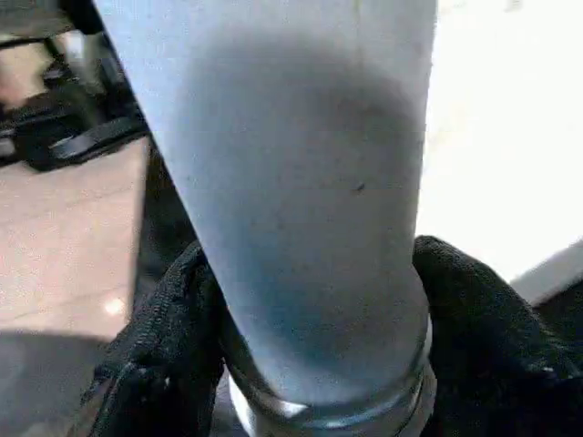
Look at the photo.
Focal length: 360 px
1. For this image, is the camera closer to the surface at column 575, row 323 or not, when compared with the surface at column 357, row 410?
Nope
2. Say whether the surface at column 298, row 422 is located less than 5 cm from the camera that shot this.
Nope
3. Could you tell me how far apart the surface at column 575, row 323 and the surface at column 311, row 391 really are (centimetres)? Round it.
14 cm
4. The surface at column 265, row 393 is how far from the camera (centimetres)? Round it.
8 cm
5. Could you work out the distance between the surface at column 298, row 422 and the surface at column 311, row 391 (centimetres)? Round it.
1 cm
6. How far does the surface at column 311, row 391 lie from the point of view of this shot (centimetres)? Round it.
7 cm
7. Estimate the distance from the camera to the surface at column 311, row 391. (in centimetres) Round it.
7 cm
